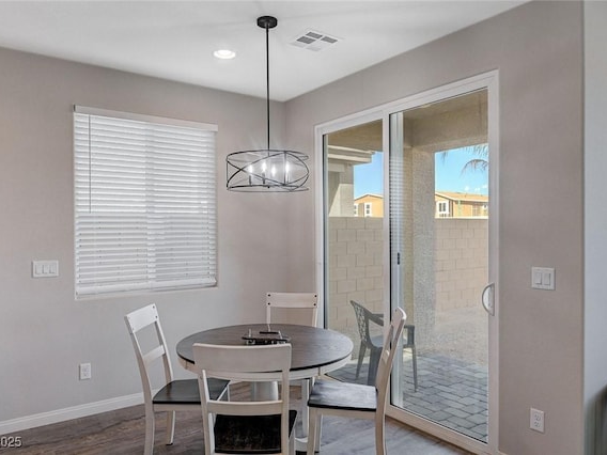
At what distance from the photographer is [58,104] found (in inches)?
129

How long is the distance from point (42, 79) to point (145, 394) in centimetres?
238

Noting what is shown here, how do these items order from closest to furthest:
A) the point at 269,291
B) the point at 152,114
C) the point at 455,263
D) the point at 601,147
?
the point at 601,147, the point at 455,263, the point at 152,114, the point at 269,291

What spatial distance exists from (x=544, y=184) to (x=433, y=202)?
802 mm

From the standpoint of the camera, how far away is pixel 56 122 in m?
3.27

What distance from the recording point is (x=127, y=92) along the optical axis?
3582mm

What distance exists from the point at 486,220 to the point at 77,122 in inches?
119

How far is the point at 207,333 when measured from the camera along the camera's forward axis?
286 cm

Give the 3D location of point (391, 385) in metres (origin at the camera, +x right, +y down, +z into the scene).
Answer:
(0.68, 1.21, 3.39)

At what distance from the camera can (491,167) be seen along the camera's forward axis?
2.68 m

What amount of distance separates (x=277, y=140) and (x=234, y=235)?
1093mm

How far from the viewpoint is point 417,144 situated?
3227 mm

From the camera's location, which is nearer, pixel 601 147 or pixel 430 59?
pixel 601 147

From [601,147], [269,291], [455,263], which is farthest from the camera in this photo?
[269,291]

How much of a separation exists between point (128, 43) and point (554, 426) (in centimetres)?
350

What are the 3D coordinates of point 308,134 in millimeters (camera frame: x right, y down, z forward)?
(46, -892, 4215)

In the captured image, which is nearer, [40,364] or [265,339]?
[265,339]

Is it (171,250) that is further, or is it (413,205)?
(171,250)

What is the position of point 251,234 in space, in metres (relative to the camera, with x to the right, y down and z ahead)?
(-0.50, 0.07, 4.25)

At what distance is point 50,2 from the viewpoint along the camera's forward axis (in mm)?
2453

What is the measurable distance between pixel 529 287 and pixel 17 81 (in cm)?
362

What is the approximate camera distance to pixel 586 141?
2.27 metres

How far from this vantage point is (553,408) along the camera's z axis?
2.38 meters
